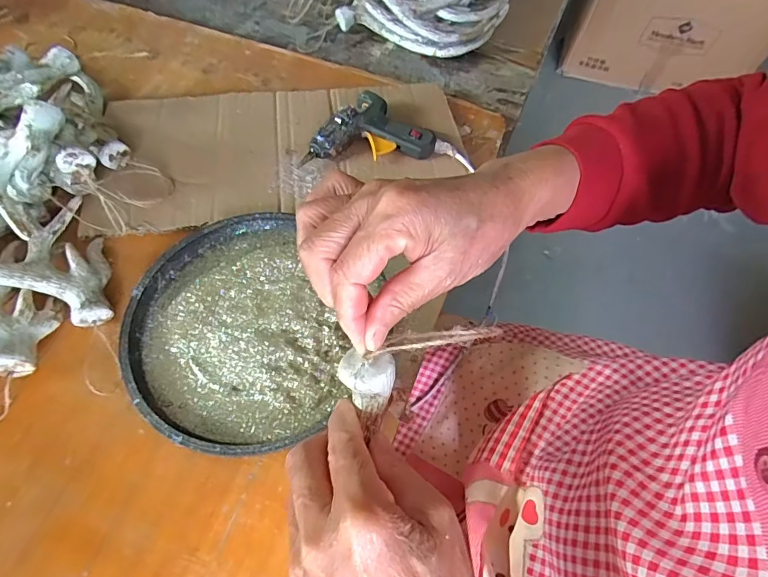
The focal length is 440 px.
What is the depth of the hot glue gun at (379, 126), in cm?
51.2
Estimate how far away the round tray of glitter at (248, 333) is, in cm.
39.4
